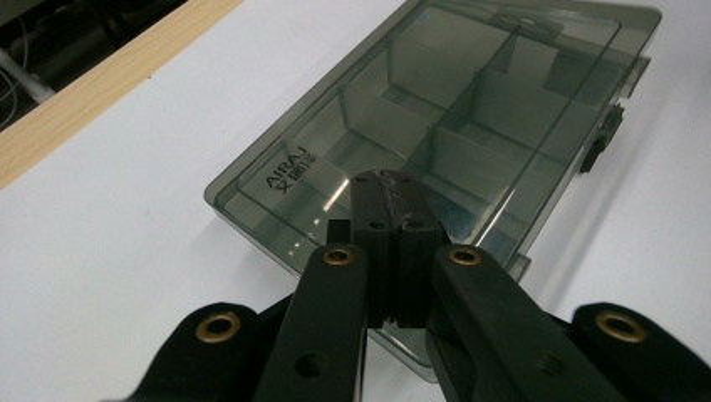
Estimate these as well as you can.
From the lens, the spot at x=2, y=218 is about 9.6 inches away.
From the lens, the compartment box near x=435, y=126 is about 7.3 inches away.
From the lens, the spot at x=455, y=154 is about 7.5 inches away.
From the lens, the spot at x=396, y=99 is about 9.9 inches away.
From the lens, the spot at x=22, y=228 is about 9.3 inches away.
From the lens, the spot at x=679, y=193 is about 7.7 inches away.
